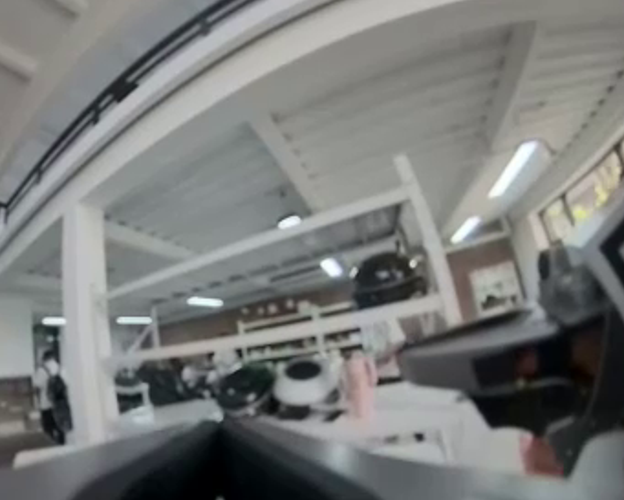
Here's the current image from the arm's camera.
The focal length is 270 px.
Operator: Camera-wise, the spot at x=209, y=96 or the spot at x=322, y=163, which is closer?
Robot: the spot at x=209, y=96
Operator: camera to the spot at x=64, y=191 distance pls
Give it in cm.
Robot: 162 centimeters
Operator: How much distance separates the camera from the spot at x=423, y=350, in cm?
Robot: 17 centimeters
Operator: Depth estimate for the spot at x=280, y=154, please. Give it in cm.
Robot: 208 centimeters
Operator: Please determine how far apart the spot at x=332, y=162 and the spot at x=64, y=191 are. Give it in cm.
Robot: 240 centimeters
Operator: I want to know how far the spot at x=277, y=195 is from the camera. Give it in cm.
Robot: 303 centimeters
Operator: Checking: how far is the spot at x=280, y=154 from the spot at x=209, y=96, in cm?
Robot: 79 centimeters
